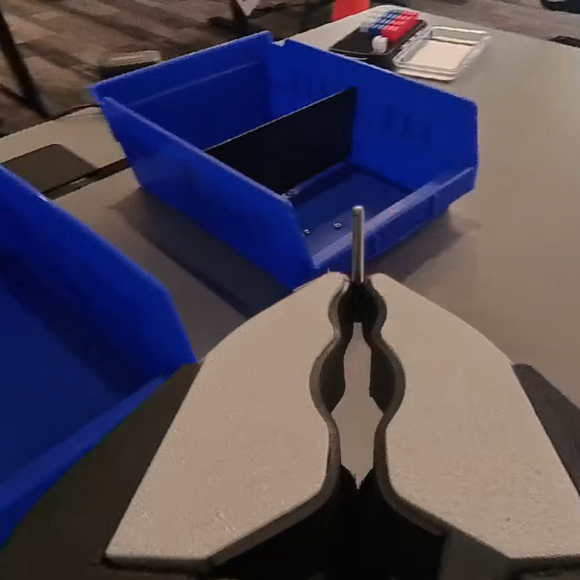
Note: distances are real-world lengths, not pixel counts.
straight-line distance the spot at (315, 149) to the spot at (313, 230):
9.6 centimetres.
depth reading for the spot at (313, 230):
48.5 centimetres.
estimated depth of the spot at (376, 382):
10.5 centimetres.
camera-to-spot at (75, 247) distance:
35.9 centimetres.
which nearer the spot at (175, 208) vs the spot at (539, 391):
The spot at (539, 391).
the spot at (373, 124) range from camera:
52.6 centimetres.
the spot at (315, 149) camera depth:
52.9 centimetres.
